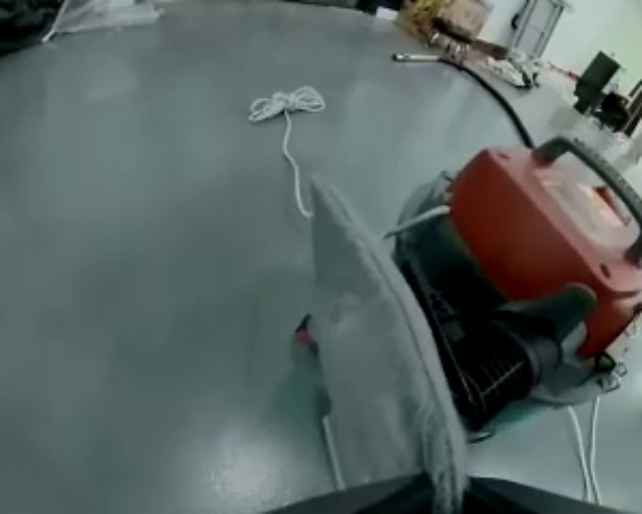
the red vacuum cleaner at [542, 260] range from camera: 7.2in
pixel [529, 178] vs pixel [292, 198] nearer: pixel [529, 178]
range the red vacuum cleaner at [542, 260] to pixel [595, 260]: 1.6in
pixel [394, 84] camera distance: 57.2in
